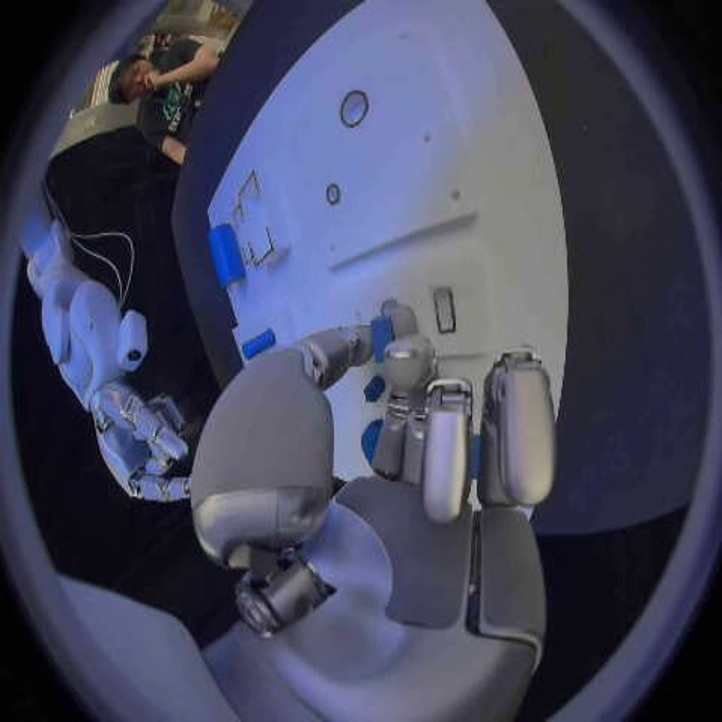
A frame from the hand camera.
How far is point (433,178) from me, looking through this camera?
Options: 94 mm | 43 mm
94 mm
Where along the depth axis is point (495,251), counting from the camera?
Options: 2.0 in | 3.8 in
3.8 in
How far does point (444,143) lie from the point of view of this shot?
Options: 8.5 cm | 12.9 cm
8.5 cm
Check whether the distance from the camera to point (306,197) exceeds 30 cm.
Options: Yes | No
No
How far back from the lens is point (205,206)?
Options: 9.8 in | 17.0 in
9.8 in
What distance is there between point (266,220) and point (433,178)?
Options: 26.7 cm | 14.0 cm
14.0 cm
